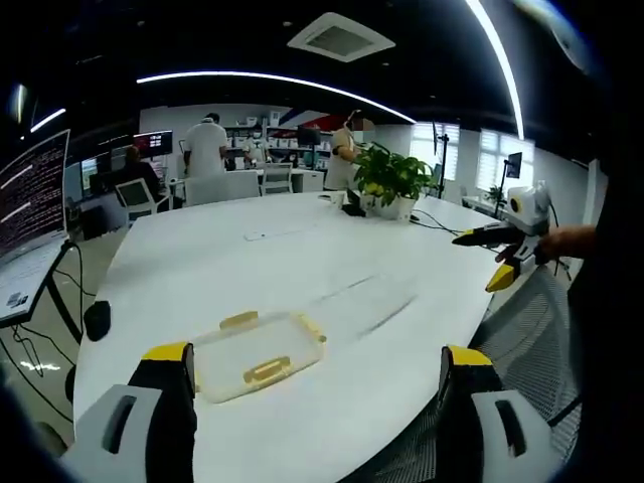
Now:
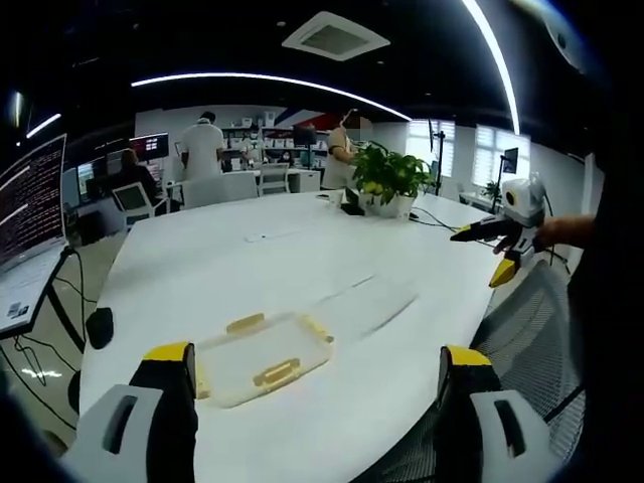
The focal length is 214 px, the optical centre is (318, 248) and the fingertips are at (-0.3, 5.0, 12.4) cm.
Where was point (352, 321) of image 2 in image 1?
[348, 321]
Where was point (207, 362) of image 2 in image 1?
[200, 358]
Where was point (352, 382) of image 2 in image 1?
[344, 383]
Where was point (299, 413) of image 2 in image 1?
[288, 411]
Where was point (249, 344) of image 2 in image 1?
[242, 341]
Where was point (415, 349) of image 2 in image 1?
[411, 350]
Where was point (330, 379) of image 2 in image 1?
[324, 378]
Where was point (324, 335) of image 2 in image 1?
[317, 335]
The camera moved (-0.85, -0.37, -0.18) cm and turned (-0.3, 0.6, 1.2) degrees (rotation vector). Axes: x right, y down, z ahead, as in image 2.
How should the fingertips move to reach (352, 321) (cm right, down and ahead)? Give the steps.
Same point in image 1: (348, 321)
Lens distortion: small
Without the rotation = (348, 321) rotated by (0.3, -0.6, -1.2) degrees = (347, 319)
Disparity in x = 347 − 352 = -5 px, too small to triangulate
Depth by eye ≈ 32.6 cm
Right of the camera ≈ 5.4 cm
Down from the camera ≈ 11.7 cm
Offset = (right, down, depth) − fingertips = (5.4, 11.7, 32.6) − (-0.3, 5.0, 12.4) = (5.7, 6.7, 20.2) cm
Would closing now pinch that exact spot? no
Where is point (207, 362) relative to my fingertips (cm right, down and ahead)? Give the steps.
Same point in image 1: (200, 358)
Lens distortion: too large to triangulate
Depth by eye ≈ 22.6 cm
Right of the camera ≈ -14.8 cm
Down from the camera ≈ 15.2 cm
Offset = (right, down, depth) − fingertips = (-14.8, 15.2, 22.6) − (-0.3, 5.0, 12.4) = (-14.5, 10.2, 10.2) cm
Would closing now pinch that exact spot? no
